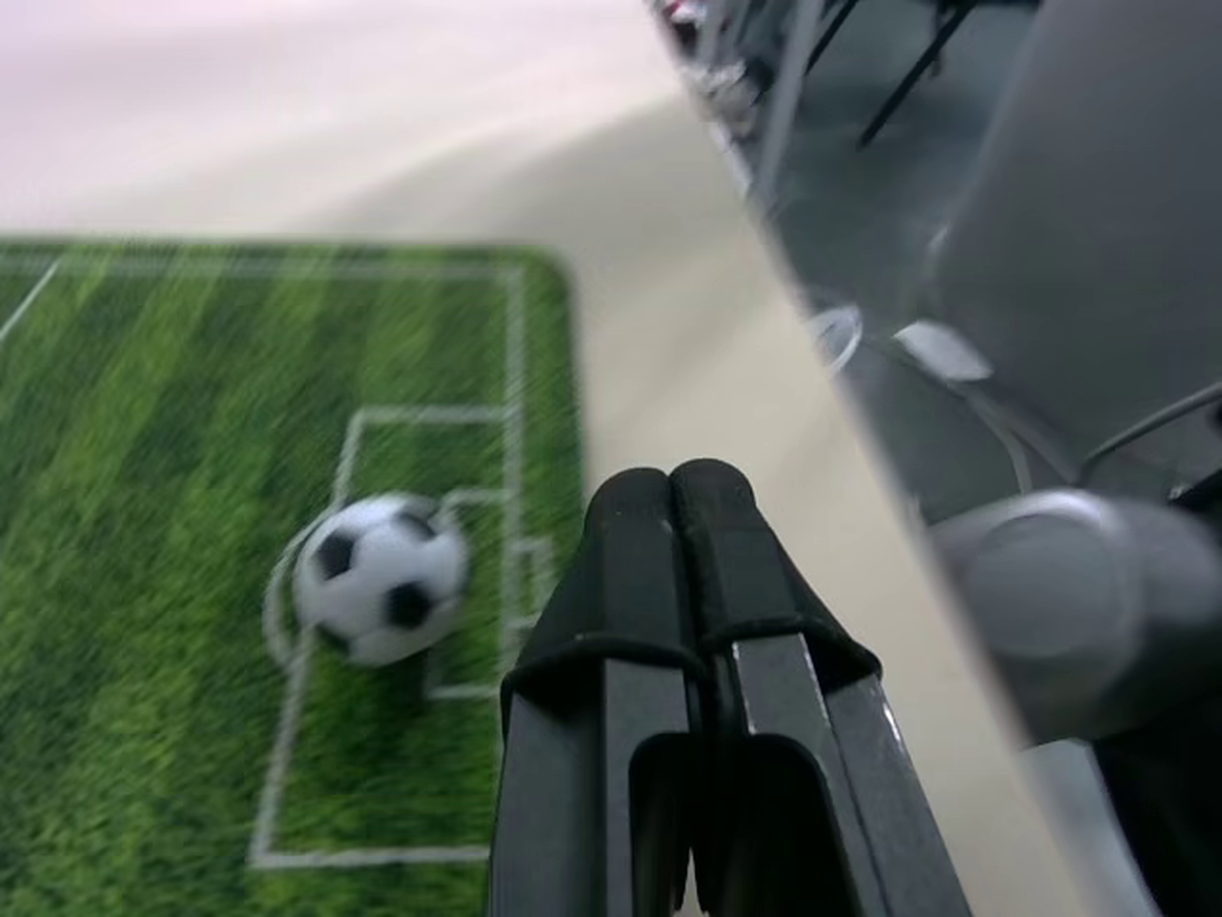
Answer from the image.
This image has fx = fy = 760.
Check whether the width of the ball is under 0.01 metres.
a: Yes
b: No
b

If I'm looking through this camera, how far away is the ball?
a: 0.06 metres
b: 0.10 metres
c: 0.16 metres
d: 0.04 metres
b

